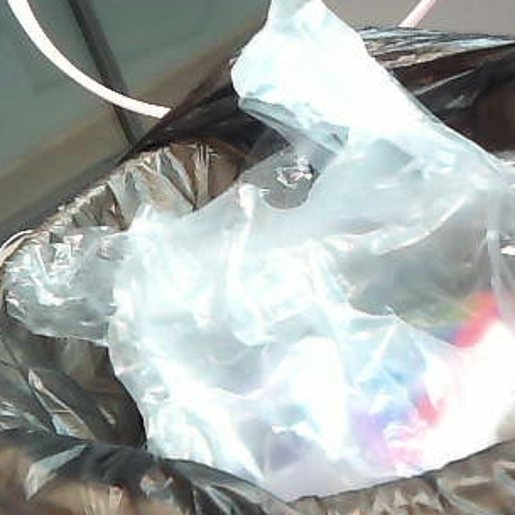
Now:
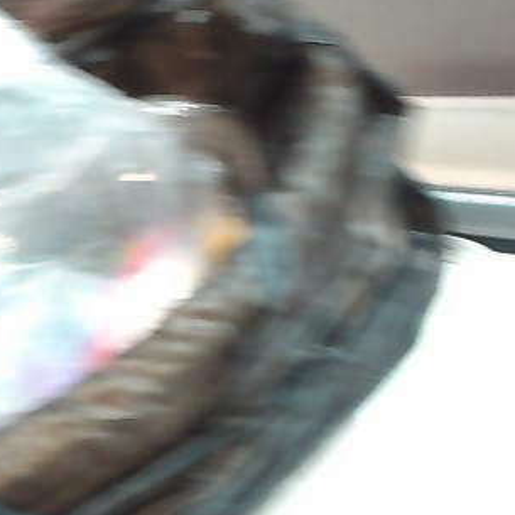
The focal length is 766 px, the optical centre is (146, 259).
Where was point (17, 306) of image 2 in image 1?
[356, 354]
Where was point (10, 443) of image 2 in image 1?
[371, 509]
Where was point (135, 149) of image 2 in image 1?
[500, 218]
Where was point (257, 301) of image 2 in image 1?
out of view
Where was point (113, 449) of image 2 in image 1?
out of view
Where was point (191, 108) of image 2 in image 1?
out of view
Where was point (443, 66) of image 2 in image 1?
out of view
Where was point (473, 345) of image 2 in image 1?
out of view
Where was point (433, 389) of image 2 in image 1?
out of view
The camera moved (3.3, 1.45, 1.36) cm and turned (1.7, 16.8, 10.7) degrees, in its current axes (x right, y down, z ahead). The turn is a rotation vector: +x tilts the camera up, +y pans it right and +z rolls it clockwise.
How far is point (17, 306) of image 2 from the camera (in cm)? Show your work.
Match in image 1: (356, 354)
Lens distortion: small
Corrected for the turn = (356, 354) rotated by (-1.7, -16.8, -10.7) degrees = (143, 354)
Disparity in x = 143 − 17 = 126 px
Pixels from centre = 143 − 146 = -3 px
Depth = (focal length × move right − pixels from centre × move ahead) / disparity = (766 × 3.3 − (-3) × 1.36) / 126 = (2527.8 − (-4.08)) / 126 = 2531.88 / 126 = 20.1 cm
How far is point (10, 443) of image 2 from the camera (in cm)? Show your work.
Match in image 1: (371, 509)
Lens distortion: small
Corrected for the turn = (371, 509) rotated by (-1.7, -16.8, -10.7) degrees = (185, 497)
Disparity in x = 185 − 10 = 175 px
Pixels from centre = 185 − 146 = 39 px
Depth = (focal length × move right − pixels from centre × move ahead) / disparity = (766 × 3.3 − 39 × 1.36) / 175 = (2527.8 − 53.04) / 175 = 2474.76 / 175 = 14.1 cm
